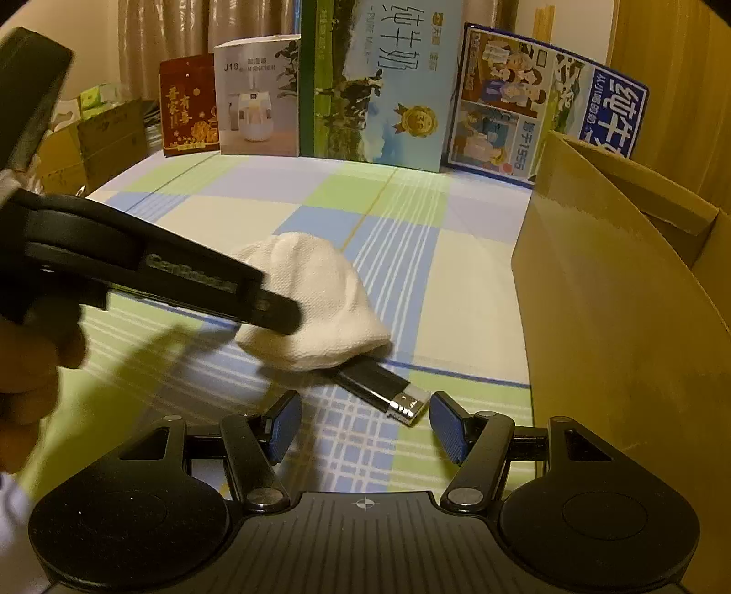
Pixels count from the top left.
**Nearer to camera: the surface at (441, 347), or the surface at (371, 471)?**
The surface at (371, 471)

**Work out how far the surface at (517, 261) is from the camera's viewpoint. Give it in centimeters. Don't use digits.**
Twenty-seven centimetres

**Out of the surface at (438, 127) and the surface at (474, 230), which is closer in?**
The surface at (474, 230)

**What's the depth to the surface at (577, 69)? Give it in centimeters. Don't use digits.**
Thirty centimetres

**The surface at (371, 471) is how far from the surface at (441, 347)? Give it in centimeters. Don't use digits.**
Ten centimetres

**How far is the surface at (474, 230) from the surface at (438, 127)? Give it in centimeters. Don't use digits.**
Seventeen centimetres

**In this picture, how far from the camera is the surface at (400, 292)? Give it in centimeters. Don't use digits.**
Twenty-five centimetres

